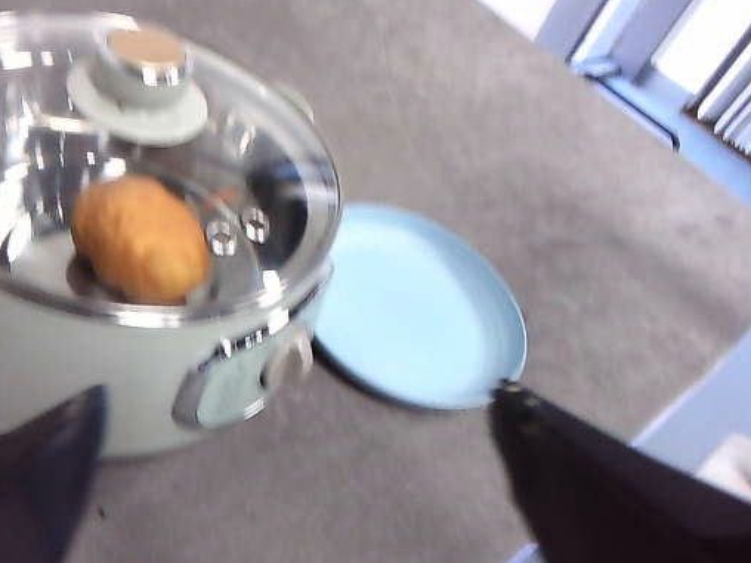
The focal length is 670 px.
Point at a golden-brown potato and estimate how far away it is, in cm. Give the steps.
Position in the image: (141, 238)
Opposite edges: (98, 277), (181, 201)
Apparent size = √((181 − 98)² + (277 − 201)²) = 113 px
Physical size ≈ 6.5 cm
Depth = focal length × physical size ÷ apparent size = 670 × 6.5 ÷ 113 = 38.5 cm
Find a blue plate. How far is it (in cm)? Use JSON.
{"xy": [420, 319], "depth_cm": 53.8}
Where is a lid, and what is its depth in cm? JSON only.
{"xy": [27, 108], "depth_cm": 40.6}
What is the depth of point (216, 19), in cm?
78.1
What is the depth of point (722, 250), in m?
0.785
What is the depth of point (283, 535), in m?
0.386
